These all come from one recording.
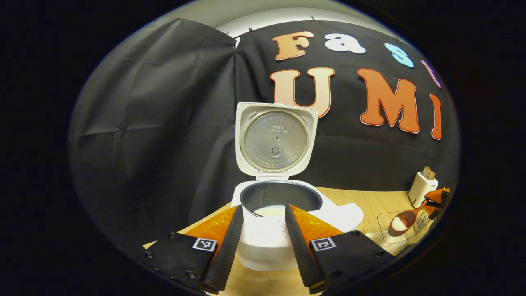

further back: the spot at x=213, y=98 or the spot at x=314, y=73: spot at x=213, y=98
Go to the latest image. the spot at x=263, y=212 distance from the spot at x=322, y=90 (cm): 58.8
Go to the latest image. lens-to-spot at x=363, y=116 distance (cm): 41.8
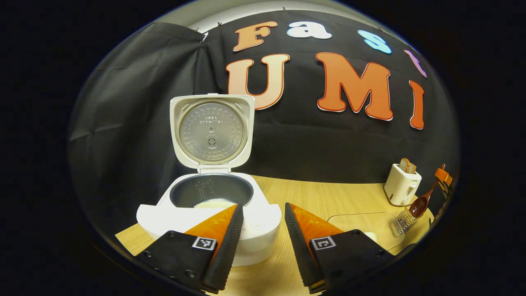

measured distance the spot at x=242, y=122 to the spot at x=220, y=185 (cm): 22.1
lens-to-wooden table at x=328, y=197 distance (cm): 45.8
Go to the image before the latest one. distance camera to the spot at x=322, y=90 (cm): 48.1
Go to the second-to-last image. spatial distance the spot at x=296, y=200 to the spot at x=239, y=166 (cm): 21.2
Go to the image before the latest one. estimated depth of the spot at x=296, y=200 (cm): 37.1
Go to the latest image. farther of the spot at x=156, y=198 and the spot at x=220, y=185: spot at x=156, y=198
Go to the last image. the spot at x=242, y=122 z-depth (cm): 35.6
